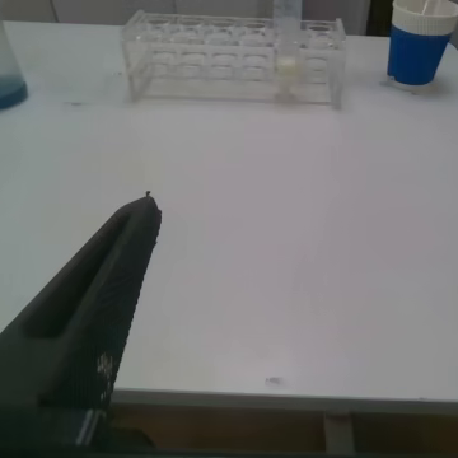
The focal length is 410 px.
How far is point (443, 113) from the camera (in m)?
0.471
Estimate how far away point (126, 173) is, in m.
0.372
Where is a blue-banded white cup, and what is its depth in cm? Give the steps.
Position in the image: (425, 20)
Edges: (391, 40), (446, 44)
Span in pixels = sqrt((446 - 391)**2 + (44 - 40)**2) = 55 px
True span ~ 6.2 cm
Depth = focal length * true span / span in pixels = 410 * 6.2 / 55 = 46.2 cm
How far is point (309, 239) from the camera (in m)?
0.320
